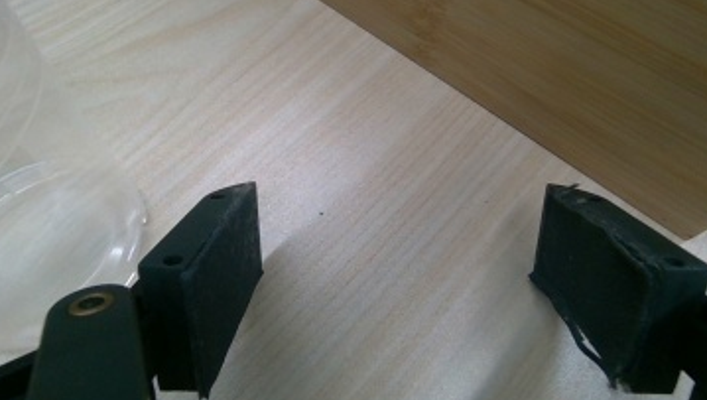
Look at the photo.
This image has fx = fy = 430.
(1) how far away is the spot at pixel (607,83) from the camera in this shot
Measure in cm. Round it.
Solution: 9 cm
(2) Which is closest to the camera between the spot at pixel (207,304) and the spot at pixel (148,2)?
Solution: The spot at pixel (207,304)
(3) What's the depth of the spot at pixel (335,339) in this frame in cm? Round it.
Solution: 10 cm
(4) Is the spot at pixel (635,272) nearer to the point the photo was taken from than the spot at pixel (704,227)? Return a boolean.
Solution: True
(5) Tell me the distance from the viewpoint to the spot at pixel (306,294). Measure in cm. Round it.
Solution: 10 cm
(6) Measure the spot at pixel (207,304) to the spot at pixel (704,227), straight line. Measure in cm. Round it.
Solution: 11 cm
